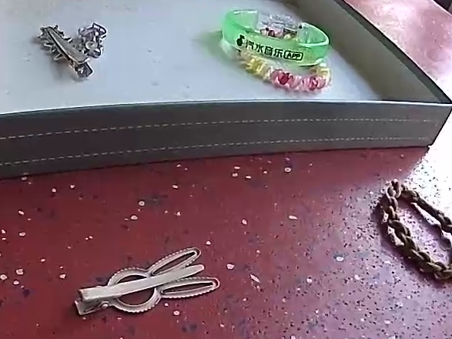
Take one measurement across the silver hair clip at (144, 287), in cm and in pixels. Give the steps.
True size ≈ 5.3 cm
Opposite edges: (76, 309), (203, 269)
Size in pixels = √((203 − 76)² + (309 − 269)²) = 133 px
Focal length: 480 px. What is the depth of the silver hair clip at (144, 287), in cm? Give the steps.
Distance = focal length × true size / size in pixels = 480 × 5.3 / 133 = 19.1 cm
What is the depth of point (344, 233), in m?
0.22
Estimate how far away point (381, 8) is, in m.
0.45
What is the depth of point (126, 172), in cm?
22.0
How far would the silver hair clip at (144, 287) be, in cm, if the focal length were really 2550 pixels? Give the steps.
Distance = focal length × true size / size in pixels = 2550 × 5.3 / 133 = 101.6 cm
